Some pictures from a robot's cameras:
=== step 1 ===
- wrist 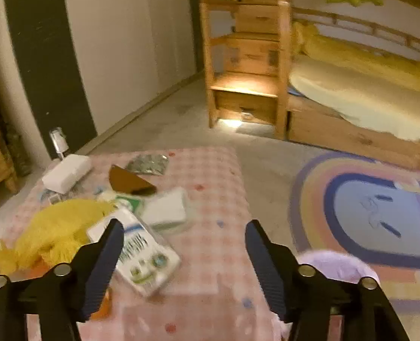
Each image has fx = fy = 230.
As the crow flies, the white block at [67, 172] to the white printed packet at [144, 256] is 27 centimeters.
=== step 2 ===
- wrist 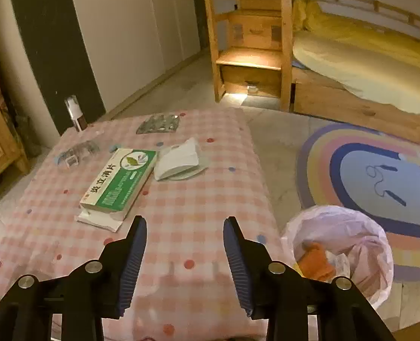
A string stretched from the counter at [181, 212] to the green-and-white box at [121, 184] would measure 10 centimeters.
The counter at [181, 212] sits 32 centimeters from the camera.
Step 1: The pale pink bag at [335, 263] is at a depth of 44 centimeters.
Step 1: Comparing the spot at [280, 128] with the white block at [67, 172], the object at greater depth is the spot at [280, 128].
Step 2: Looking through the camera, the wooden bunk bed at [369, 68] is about 95 centimeters away.
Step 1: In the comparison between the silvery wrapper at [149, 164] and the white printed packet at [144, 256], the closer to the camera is the white printed packet.
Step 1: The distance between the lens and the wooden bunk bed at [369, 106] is 98 centimeters.
